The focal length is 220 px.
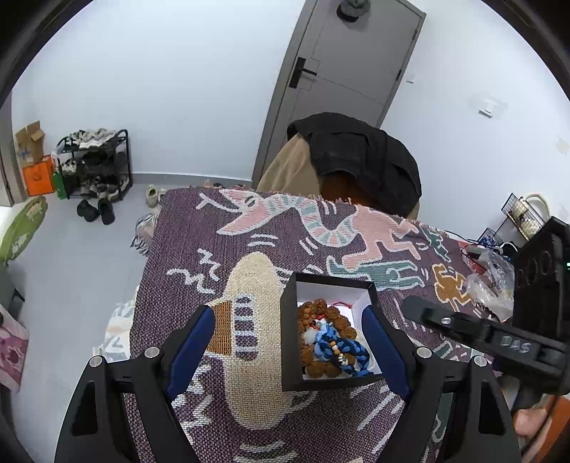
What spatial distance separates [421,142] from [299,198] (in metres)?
1.253

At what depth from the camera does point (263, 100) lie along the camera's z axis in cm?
125.6

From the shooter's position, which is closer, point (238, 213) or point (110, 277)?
point (238, 213)

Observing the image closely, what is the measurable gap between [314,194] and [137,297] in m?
0.505

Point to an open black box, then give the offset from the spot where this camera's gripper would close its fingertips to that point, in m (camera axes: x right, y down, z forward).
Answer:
(290, 342), offset (0.004, 0.052, 0.057)

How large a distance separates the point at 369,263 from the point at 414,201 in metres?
0.446

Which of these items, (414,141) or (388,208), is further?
(414,141)

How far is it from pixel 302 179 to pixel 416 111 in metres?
1.265

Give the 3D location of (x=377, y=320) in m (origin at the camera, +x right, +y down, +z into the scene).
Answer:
(0.044, 0.036, 0.097)

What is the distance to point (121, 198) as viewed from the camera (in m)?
1.283

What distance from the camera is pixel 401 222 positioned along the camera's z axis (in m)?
0.478

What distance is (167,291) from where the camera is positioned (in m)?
0.227

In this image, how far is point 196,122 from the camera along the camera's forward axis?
126.6 cm

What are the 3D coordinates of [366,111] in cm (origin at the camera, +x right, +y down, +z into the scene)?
(62.4, -107.0, 139.8)

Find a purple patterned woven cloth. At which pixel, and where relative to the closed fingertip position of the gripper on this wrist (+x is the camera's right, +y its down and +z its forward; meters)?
[185, 249], offset (-0.138, -0.032, 0.148)

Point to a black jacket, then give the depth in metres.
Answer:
[360,153], 0.574 metres

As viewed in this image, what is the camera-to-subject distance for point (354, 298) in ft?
0.892

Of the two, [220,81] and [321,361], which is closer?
[321,361]

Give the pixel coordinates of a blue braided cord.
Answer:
(338, 344)

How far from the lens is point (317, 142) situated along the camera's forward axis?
53.3cm

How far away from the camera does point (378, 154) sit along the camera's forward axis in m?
0.608
